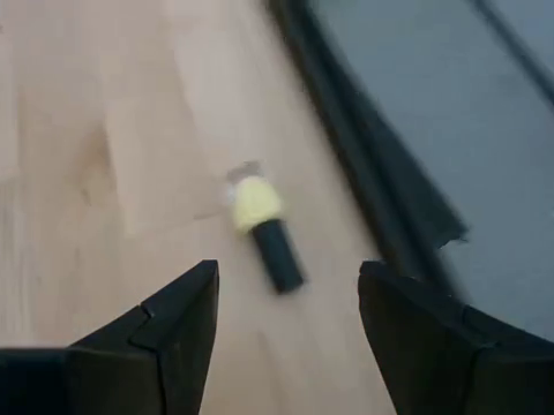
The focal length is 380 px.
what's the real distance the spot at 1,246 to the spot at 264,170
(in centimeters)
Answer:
Approx. 13.2cm
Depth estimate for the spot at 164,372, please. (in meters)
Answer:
Approx. 0.060m
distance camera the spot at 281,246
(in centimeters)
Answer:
Approx. 16.2cm
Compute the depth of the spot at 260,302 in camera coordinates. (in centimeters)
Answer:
Approx. 16.4cm
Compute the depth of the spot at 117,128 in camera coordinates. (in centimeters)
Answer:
Approx. 19.6cm
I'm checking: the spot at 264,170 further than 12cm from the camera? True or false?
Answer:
True
